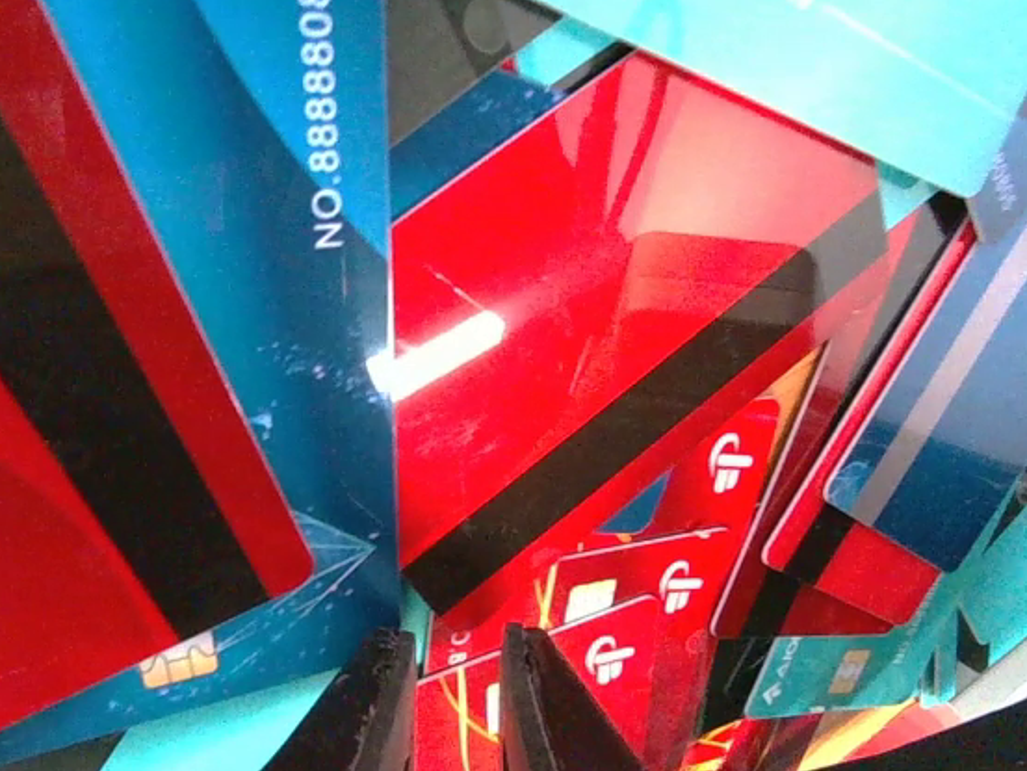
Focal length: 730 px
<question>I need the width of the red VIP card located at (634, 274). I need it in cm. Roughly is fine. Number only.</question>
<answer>6</answer>
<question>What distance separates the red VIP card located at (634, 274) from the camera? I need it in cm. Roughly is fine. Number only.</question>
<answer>9</answer>
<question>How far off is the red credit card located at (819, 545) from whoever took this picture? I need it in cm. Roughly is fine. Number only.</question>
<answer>13</answer>
